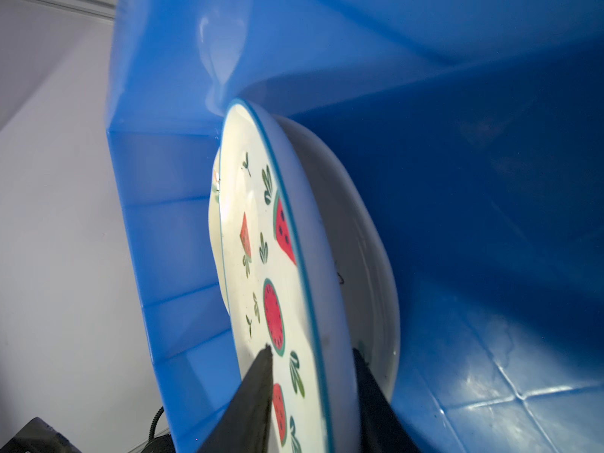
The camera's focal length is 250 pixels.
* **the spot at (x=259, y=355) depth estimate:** 9 cm
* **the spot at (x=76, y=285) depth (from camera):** 59 cm
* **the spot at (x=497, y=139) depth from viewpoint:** 8 cm
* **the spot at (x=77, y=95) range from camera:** 53 cm
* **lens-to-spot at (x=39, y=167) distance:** 51 cm
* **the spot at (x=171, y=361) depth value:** 28 cm
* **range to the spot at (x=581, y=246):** 7 cm
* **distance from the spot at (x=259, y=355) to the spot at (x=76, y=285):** 71 cm
